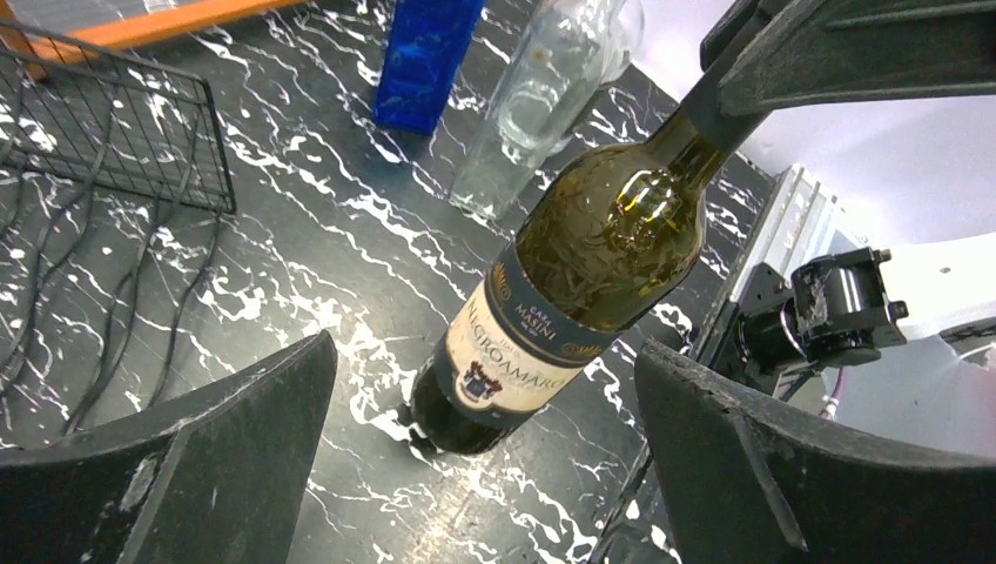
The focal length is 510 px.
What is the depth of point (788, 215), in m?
0.629
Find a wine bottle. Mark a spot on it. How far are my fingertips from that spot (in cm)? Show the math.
Where the fingertips would meet: pixel (480, 347), depth ≈ 14.9 cm
Wine bottle: pixel (599, 255), depth ≈ 20.6 cm
Ahead = object depth − fingertip depth = 20.6 − 14.9 = 5.7 cm
Right of the fingertips ≈ 4.7 cm
Down from the fingertips ≈ -3.0 cm
Distance = √(ahead² + right² + down²) = √(5.7² + 4.7² + (-3.0)²) = 8.0 cm
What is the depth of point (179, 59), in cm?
42.4
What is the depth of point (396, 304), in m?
0.409
